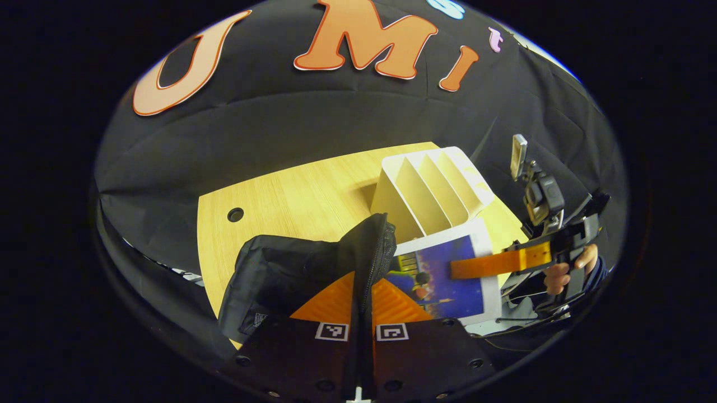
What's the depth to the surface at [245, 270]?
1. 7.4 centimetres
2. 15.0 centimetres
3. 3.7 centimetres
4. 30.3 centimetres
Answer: 4
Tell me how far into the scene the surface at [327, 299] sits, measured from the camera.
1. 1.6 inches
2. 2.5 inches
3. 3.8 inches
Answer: 3
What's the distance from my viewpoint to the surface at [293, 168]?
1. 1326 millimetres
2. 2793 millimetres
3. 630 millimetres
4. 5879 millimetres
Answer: 3
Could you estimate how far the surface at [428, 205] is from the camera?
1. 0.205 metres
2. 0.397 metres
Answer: 2
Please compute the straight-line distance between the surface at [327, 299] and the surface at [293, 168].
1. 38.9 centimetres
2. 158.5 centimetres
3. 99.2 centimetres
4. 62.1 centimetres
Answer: 4
